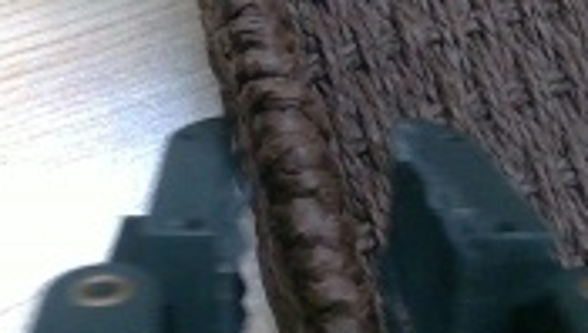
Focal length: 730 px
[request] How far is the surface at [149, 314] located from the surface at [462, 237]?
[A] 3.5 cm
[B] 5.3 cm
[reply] A
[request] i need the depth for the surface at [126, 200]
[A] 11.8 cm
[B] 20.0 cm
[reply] B
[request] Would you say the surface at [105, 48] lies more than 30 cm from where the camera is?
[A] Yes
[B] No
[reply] B
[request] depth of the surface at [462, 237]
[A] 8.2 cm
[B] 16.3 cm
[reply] A
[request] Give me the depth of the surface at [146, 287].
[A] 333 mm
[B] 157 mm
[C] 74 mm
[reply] C
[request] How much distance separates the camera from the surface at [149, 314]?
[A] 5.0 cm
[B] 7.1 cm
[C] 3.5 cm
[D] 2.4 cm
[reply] B
